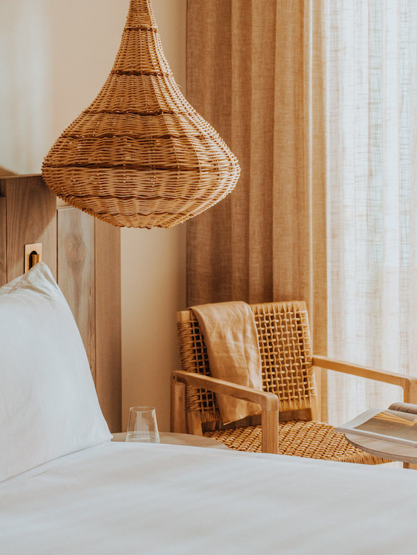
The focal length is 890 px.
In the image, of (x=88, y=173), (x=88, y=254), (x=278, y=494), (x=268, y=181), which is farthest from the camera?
(x=268, y=181)

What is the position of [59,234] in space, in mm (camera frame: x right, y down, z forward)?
(-431, -124, 2558)

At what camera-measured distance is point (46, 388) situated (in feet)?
5.49

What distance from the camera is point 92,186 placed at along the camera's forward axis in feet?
7.44

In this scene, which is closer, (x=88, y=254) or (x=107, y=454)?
(x=107, y=454)

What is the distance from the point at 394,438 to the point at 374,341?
0.78 metres

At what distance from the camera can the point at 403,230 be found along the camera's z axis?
299 centimetres

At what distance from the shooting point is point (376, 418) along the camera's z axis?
8.02ft

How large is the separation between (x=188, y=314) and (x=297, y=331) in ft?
1.37

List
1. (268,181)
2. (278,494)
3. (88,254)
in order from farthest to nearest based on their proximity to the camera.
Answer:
(268,181)
(88,254)
(278,494)

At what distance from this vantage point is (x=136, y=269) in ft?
10.2

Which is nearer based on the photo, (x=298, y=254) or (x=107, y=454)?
(x=107, y=454)

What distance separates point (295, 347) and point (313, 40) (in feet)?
3.48

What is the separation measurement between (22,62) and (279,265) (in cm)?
116

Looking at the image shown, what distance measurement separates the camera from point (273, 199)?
3.16m

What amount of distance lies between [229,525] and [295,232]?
5.97 ft

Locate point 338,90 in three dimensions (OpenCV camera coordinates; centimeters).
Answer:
(45, -64, 304)

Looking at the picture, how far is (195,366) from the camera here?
2.89m

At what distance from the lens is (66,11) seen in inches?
105

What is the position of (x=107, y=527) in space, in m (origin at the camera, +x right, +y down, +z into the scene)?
(-0.16, 0.40, 1.42)

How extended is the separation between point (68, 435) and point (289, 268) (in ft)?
5.10

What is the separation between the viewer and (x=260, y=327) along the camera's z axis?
301 cm

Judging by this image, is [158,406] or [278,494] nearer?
[278,494]
